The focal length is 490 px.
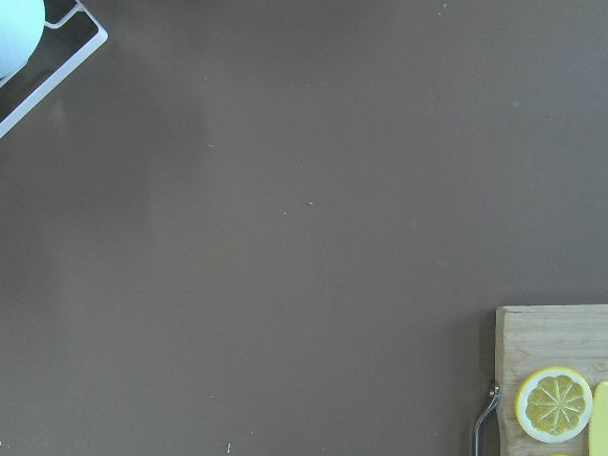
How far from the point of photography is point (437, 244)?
38.8 cm

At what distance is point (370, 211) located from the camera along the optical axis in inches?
15.21

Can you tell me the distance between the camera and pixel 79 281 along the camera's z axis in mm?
386

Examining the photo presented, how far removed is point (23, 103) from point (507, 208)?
390mm

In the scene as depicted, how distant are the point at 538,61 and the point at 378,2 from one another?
133mm

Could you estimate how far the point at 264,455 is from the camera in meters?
0.394

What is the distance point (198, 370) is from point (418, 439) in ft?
0.610

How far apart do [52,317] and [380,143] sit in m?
0.297

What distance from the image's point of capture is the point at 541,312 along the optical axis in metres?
0.375

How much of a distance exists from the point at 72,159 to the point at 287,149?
171mm

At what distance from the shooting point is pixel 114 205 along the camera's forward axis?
0.384m

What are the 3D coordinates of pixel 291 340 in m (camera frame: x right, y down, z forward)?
(-0.010, 0.090, 0.390)

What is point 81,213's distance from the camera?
384 millimetres

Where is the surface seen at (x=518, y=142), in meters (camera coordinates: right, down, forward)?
(0.168, -0.067, 0.385)

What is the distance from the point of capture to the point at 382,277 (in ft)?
1.277

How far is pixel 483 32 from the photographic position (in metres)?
0.379

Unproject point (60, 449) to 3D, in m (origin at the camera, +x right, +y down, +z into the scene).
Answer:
(-0.199, 0.181, 0.393)

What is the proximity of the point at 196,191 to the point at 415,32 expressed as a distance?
0.212 meters
